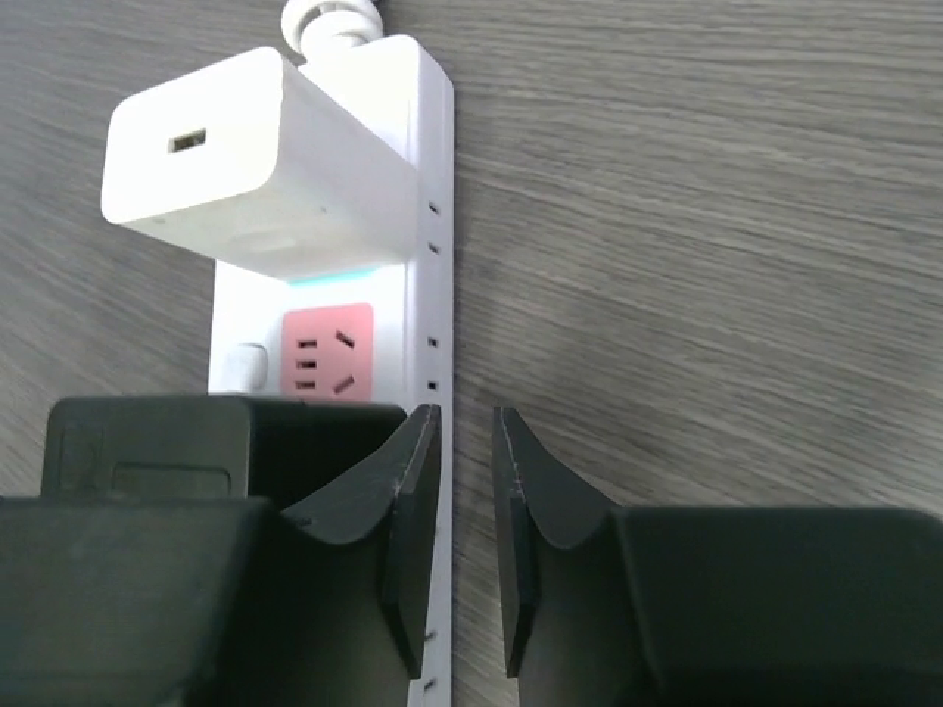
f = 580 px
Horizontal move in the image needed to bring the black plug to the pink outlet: right.
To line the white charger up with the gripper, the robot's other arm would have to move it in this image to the right.
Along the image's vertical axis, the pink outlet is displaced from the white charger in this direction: down.
